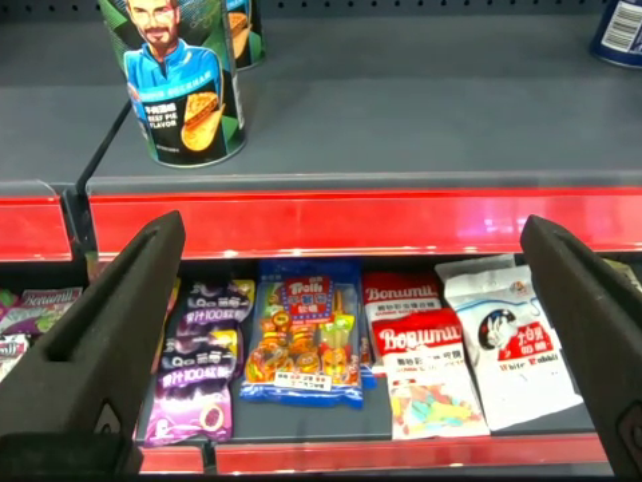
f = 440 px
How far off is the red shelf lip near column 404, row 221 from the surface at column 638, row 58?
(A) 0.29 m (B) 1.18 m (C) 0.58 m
A
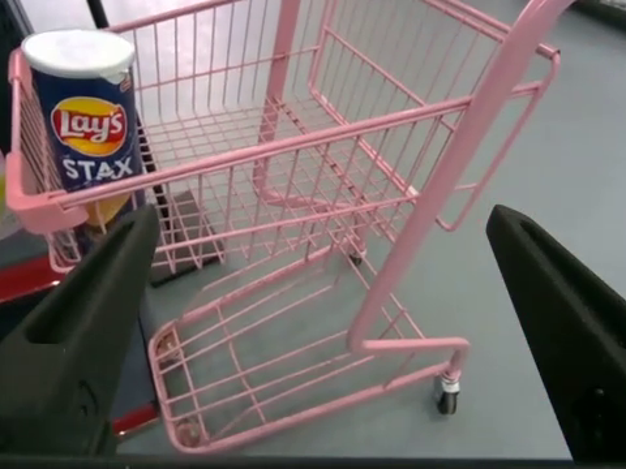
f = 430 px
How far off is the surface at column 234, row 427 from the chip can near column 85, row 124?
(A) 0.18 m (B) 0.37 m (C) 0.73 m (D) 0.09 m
C
